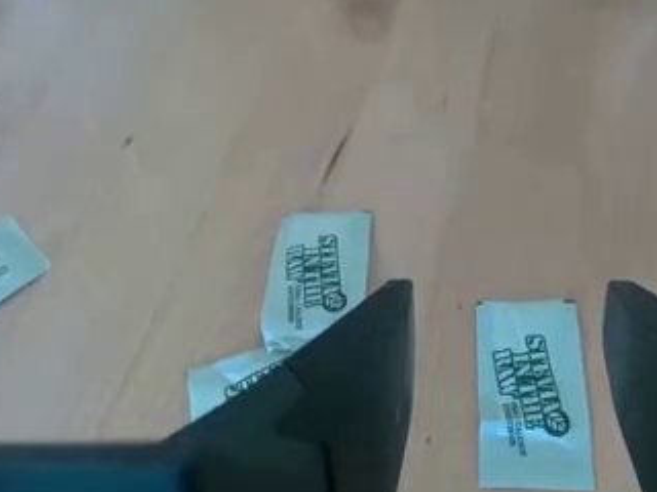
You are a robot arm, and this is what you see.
Between the surface at x=13, y=423 and the surface at x=13, y=33, the distance is 8 in.
Of the surface at x=13, y=423 and the surface at x=341, y=11, the camera is farther from the surface at x=341, y=11.
Depth-wise, of the surface at x=13, y=33 and the surface at x=590, y=187, the nearer is the surface at x=590, y=187.
Relative to the camera, the surface at x=152, y=236 sits at a depth of 11 in.
From the viewpoint of this photo, the surface at x=606, y=275 is 9 in away.
The direct distance between the surface at x=606, y=275 and the surface at x=19, y=304 works out to 8 in.
The estimated depth of the surface at x=19, y=304 from the camera is 10 in.
The distance separating the surface at x=590, y=187 and the surface at x=341, y=11 is roughly 6 in.
